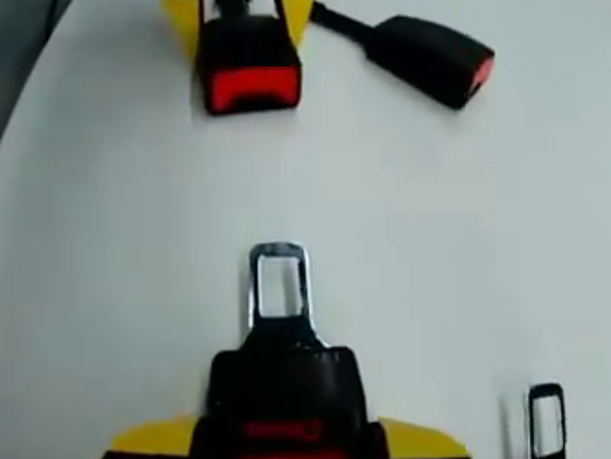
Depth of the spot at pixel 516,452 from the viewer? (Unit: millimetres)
120 mm
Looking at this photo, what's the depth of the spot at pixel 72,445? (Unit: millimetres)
106 mm
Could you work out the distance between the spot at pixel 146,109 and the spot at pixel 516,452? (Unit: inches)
9.5 in
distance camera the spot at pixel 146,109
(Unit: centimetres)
19.1 cm
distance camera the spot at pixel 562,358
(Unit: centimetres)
14.2 cm
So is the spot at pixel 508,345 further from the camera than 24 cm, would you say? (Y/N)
N
